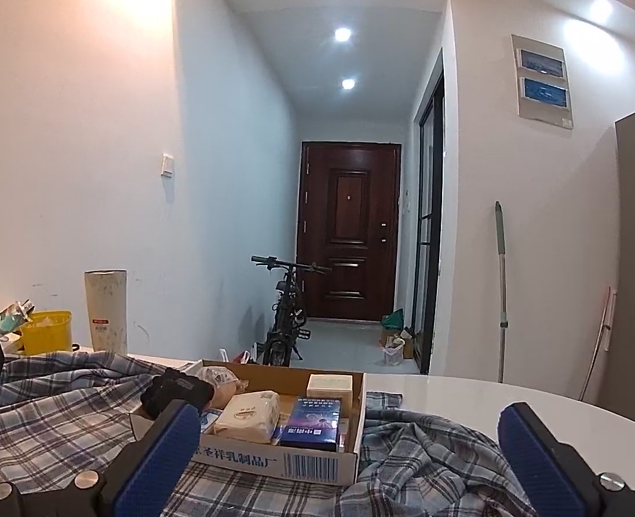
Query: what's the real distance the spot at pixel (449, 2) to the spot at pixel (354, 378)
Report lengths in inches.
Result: Approx. 78.1 in.
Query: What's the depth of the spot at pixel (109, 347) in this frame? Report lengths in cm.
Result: Approx. 53.4 cm.
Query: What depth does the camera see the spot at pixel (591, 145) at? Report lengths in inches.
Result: Approx. 53.9 in.
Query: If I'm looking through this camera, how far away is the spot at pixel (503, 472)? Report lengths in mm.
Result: Approx. 234 mm.
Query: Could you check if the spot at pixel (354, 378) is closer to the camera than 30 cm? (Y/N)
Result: N.
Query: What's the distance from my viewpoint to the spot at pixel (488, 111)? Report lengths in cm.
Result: Approx. 145.7 cm.
